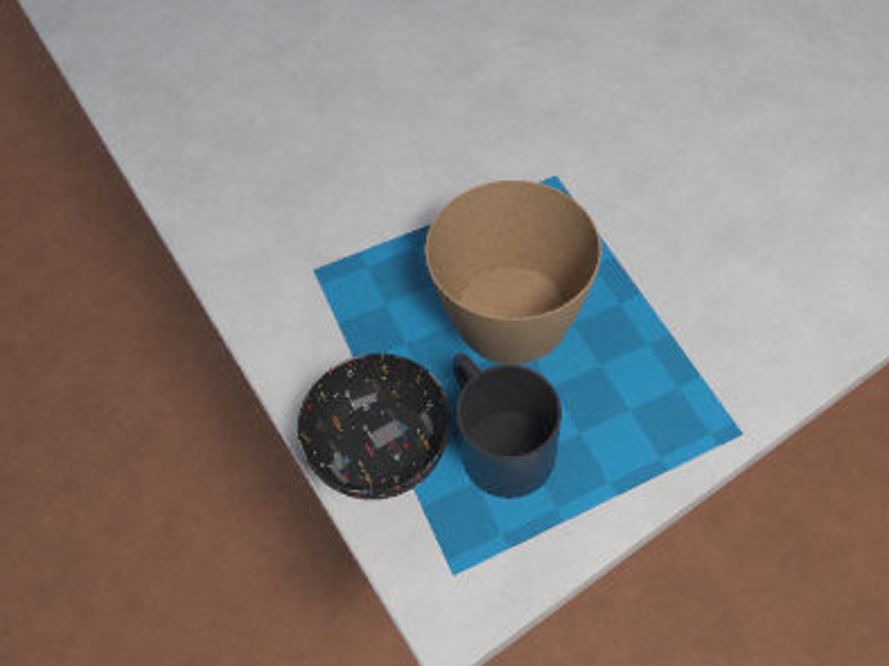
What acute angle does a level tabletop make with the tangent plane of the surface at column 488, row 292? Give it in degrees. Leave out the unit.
0
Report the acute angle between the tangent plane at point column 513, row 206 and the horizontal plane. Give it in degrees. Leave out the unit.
81
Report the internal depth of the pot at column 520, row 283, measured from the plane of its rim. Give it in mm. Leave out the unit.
95
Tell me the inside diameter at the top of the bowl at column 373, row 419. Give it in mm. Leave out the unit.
110
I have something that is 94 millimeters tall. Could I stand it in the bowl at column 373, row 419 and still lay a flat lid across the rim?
no
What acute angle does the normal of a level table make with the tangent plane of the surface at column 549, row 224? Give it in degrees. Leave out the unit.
10
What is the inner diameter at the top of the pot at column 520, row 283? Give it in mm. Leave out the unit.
131
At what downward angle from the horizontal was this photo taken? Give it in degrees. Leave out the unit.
58
